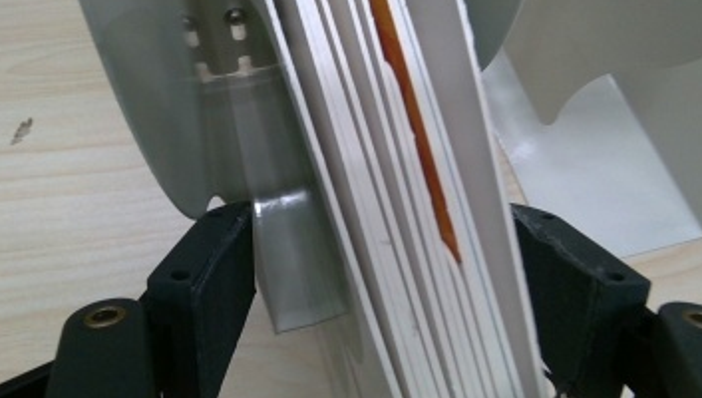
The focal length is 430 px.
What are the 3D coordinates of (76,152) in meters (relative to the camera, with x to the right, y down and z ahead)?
(-0.133, -0.023, 0.205)

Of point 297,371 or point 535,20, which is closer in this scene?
point 297,371

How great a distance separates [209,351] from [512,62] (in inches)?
8.53

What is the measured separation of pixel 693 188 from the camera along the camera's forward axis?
223 mm

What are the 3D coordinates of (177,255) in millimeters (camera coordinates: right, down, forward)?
(-31, 10, 77)

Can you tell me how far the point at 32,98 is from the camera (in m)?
0.215

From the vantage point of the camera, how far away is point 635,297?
7.1 centimetres

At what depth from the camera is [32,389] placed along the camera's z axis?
61 mm

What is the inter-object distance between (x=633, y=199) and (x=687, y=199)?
28 millimetres

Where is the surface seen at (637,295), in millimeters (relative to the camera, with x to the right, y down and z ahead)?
(47, 16, 71)

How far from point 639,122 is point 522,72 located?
79mm

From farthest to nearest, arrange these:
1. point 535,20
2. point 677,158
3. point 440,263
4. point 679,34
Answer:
point 677,158
point 535,20
point 679,34
point 440,263

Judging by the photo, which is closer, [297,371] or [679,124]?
[297,371]

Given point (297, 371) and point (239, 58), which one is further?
point (239, 58)

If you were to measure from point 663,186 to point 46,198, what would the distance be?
30.8 centimetres

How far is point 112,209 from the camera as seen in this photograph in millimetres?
195

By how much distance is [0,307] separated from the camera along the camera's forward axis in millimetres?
173

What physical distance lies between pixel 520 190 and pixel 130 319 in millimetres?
199

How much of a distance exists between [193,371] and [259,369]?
4.45 inches

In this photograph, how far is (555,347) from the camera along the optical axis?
8.1 cm

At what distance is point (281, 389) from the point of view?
17.2 centimetres

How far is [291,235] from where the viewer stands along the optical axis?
19.8 centimetres

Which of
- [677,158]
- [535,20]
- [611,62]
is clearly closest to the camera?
[611,62]
